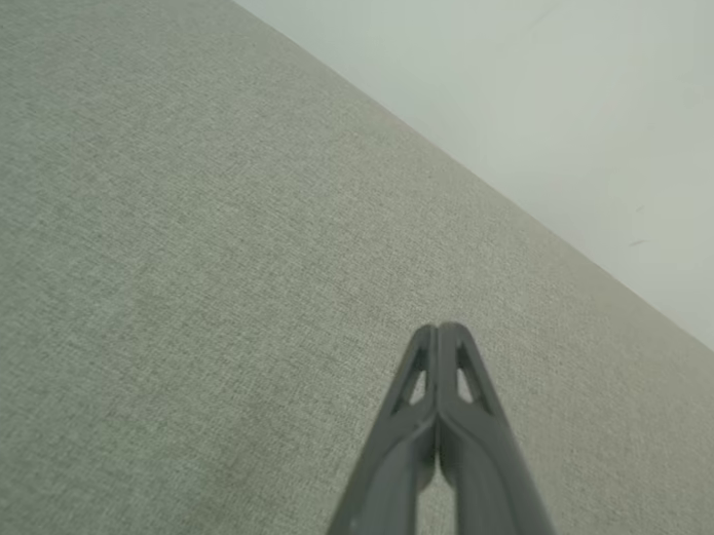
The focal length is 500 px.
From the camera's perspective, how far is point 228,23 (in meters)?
0.42

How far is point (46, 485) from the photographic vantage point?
14.7 centimetres

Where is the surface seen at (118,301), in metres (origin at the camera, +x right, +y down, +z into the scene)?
(-0.087, 0.013, 0.195)

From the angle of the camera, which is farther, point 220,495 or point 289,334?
point 289,334

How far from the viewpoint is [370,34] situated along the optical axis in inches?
24.01

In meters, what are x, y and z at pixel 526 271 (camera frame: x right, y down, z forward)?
(0.125, 0.002, 0.355)

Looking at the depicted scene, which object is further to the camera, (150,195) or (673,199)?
(673,199)

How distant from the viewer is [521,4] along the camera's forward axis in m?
0.55

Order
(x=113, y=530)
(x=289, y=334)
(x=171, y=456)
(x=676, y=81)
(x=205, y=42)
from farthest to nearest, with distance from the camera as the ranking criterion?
(x=676, y=81) → (x=205, y=42) → (x=289, y=334) → (x=171, y=456) → (x=113, y=530)

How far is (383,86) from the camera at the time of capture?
2.077 ft

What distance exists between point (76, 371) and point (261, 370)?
0.06m

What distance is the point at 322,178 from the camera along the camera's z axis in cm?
30.9

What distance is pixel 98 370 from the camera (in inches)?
6.89

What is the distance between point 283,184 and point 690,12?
0.50m

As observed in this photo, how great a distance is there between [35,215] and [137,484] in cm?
11.2

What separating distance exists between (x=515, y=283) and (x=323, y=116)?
18.1 cm

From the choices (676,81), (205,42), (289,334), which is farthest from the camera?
(676,81)

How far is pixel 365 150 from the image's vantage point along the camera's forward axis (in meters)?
0.36

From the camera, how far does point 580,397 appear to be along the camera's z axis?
27.7cm

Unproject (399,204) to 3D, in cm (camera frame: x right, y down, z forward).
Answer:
(2.9, -4.1, 33.1)

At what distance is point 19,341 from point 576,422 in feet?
0.84

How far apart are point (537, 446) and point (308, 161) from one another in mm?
211

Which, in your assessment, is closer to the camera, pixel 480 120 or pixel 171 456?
pixel 171 456
